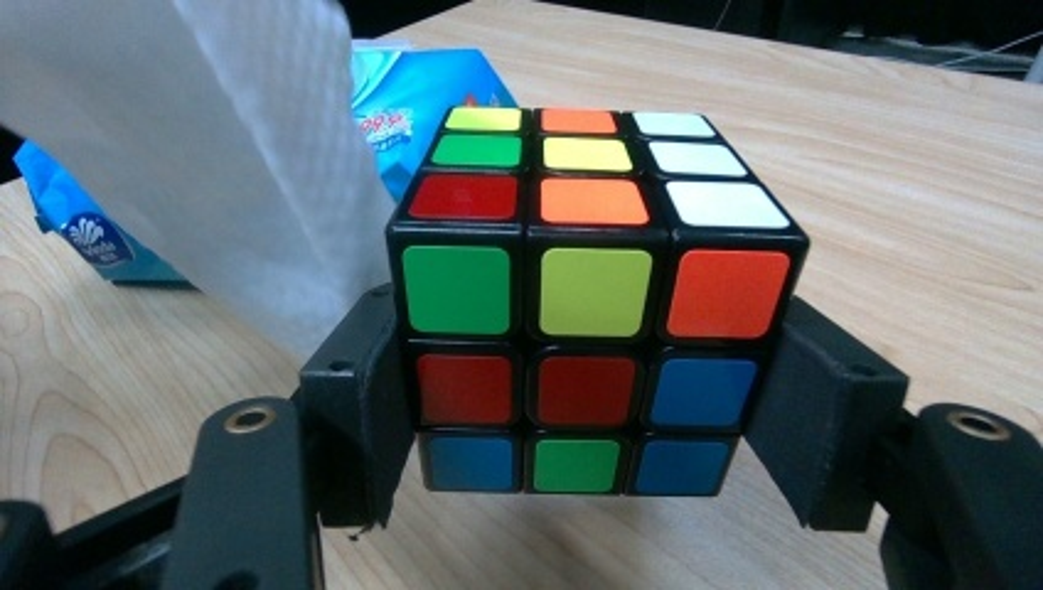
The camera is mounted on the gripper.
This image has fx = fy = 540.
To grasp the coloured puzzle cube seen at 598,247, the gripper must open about 2 inches.
